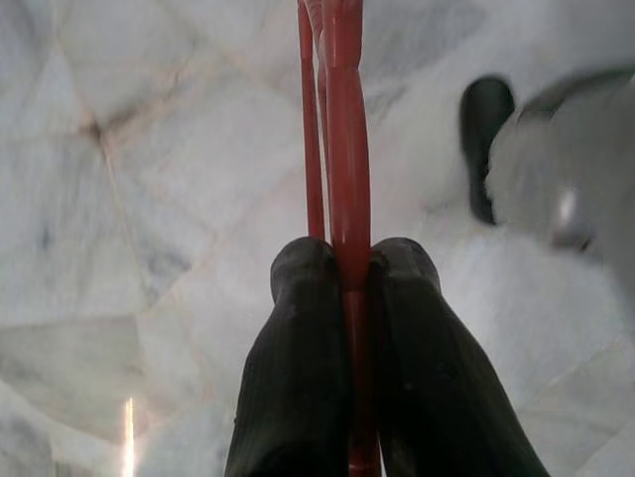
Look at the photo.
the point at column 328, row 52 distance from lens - 0.09 m
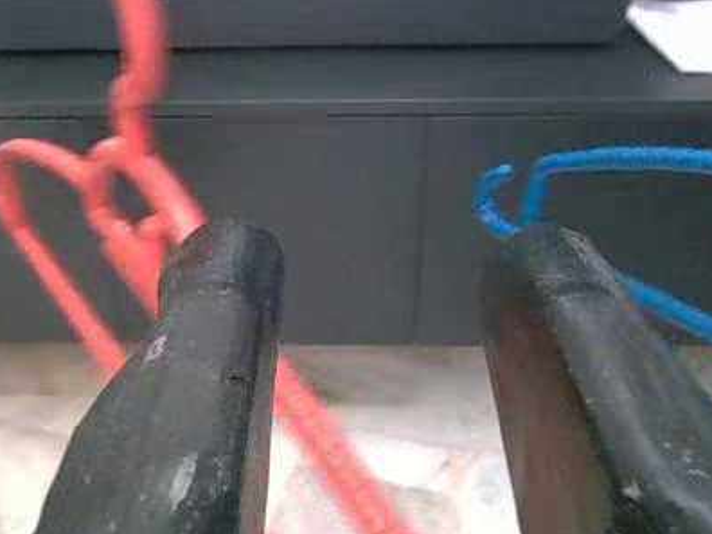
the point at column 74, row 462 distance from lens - 0.06 m
